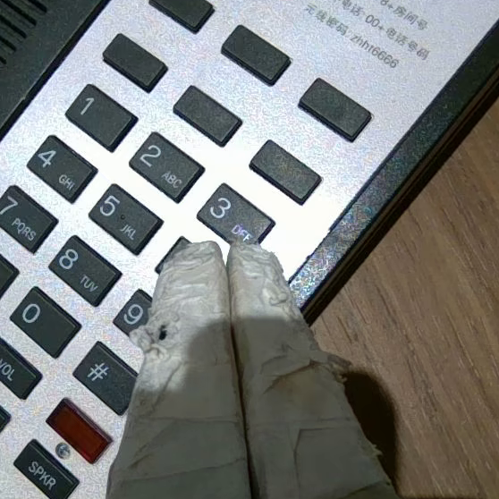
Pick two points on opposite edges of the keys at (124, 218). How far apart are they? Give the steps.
Real size ≈ 1.5 cm
Edge pixels: (100, 199), (149, 238)
Size in pixels = sqrt((149 - 100)^2 + (238 - 199)^2) = 63 px
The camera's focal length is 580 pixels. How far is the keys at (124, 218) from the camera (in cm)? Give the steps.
Depth = focal length * real size / size in pixels = 580 * 1.5 / 63 = 13.8 cm
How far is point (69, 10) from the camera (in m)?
0.137
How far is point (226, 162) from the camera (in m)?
0.128
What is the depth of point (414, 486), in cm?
15.7
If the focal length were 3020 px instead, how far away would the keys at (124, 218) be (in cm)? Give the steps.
Depth = focal length * real size / size in pixels = 3020 * 1.5 / 63 = 71.9 cm
